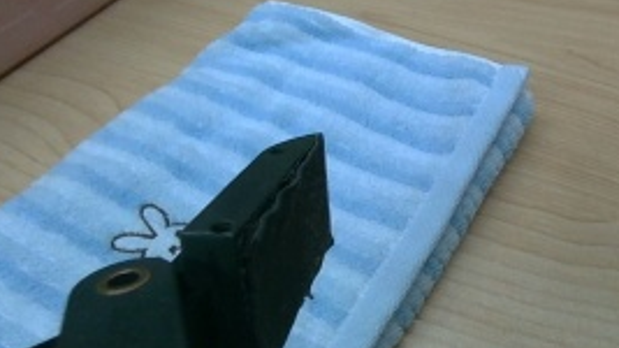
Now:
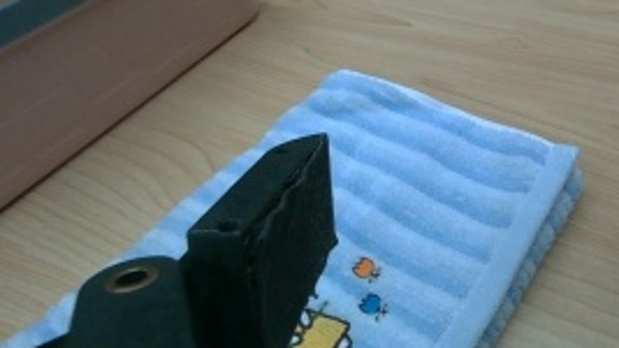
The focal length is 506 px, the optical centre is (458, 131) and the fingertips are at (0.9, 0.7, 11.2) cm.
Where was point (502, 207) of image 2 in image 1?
[445, 132]
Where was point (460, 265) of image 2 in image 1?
[398, 195]
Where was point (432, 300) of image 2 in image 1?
[366, 234]
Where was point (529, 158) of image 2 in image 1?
[474, 80]
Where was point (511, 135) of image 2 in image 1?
[454, 59]
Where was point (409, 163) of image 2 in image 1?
[342, 93]
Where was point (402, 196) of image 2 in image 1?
[334, 127]
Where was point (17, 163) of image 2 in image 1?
out of view
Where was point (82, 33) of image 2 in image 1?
out of view
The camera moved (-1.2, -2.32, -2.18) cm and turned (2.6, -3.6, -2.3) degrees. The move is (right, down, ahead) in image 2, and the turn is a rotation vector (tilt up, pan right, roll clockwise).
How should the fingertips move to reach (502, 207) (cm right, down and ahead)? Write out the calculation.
Same point in image 1: (445, 132)
Lens distortion: small
With the camera's turn undone = (445, 132) rotated by (-2.6, 3.6, 2.3) degrees = (476, 155)
Shift in y = 155 − 207 = -52 px
Pixels from centre = 155 − 131 = 24 px
Depth = (focal length × move down − pixels from centre × move ahead) ÷ shift = (506 × (-2.32) − 24 × (-2.18)) ÷ (-52) = (-1173.92 − (-52.32)) ÷ (-52) = -1121.6 ÷ (-52) = 21.6 cm
Right of the camera = (x − centre x) × depth ÷ focal length = (502 − 458) × 21.6 ÷ 506 = 1.9 cm
Down from the camera = (y − centre y) × depth ÷ focal length = (207 − 131) × 21.6 ÷ 506 = 3.2 cm
From the fingertips = (right, down, depth) − fingertips = (1.9, 3.2, 21.6) − (0.9, 0.7, 11.2) = (1.0, 2.5, 10.4) cm
If I closed now, would that point be between the fingertips? no
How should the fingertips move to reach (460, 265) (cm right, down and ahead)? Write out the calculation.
Same point in image 1: (398, 195)
Lens distortion: small
With the camera's turn undone = (398, 195) rotated by (-2.6, 3.6, 2.3) degrees = (427, 216)
Shift in y = 216 − 265 = -49 px
Pixels from centre = 216 − 131 = 85 px
Depth = (focal length × move down − pixels from centre × move ahead) ÷ shift = (506 × (-2.32) − 85 × (-2.18)) ÷ (-49) = (-1173.92 − (-185.3)) ÷ (-49) = -988.62 ÷ (-49) = 20.2 cm
Right of the camera = (x − centre x) × depth ÷ focal length = (460 − 458) × 20.2 ÷ 506 = 0.1 cm
Down from the camera = (y − centre y) × depth ÷ focal length = (265 − 131) × 20.2 ÷ 506 = 5.3 cm
From the fingertips = (right, down, depth) − fingertips = (0.1, 5.3, 20.2) − (0.9, 0.7, 11.2) = (-0.8, 4.6, 9.0) cm
If I closed now, would that point be between the fingertips? no
